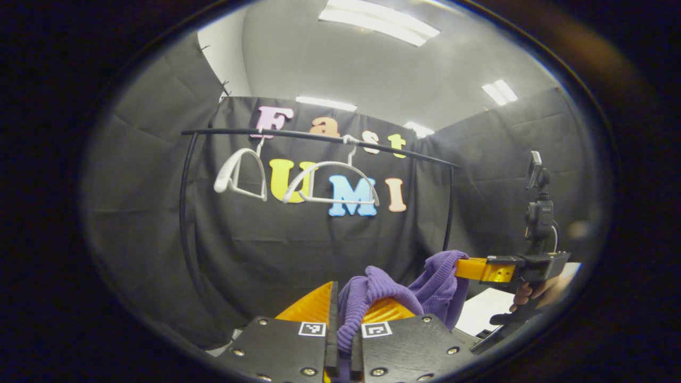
the surface at (293, 103) rearward offset from the rail near (319, 136)	70 cm.
camera-nearest of the surface at (450, 150) and the surface at (345, 92)	The surface at (450, 150).
the surface at (396, 186) distance to camera	116 cm.
range to the surface at (239, 303)	78 cm.
